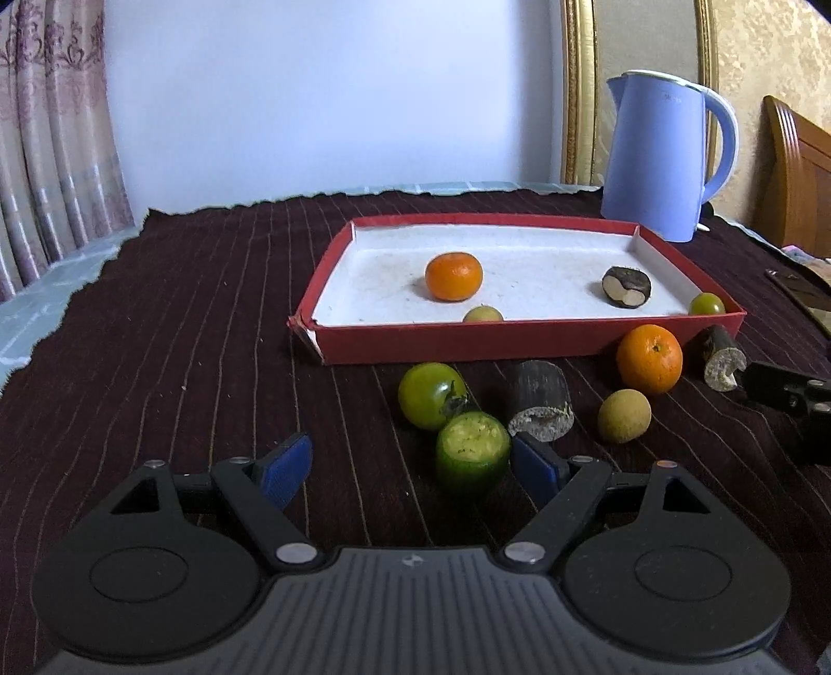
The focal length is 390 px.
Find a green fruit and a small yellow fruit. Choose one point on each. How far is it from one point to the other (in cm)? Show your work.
Green fruit: pixel (431, 390), depth ≈ 18.4 cm
Small yellow fruit: pixel (483, 312), depth ≈ 23.6 cm
Offset in the image plane ≈ 5.4 cm
Depth offset = 23.6 - 18.4 = 5.2 cm
Distance = √(offset in the image plane² + depth offset²) = √(5.4² + 5.2²) = 7.5 cm
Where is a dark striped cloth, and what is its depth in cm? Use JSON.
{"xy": [174, 359], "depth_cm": 24.9}
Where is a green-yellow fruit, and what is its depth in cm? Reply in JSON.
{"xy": [624, 416], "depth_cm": 16.9}
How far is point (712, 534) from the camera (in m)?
0.052
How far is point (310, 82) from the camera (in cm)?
74.8
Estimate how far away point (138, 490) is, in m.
0.073
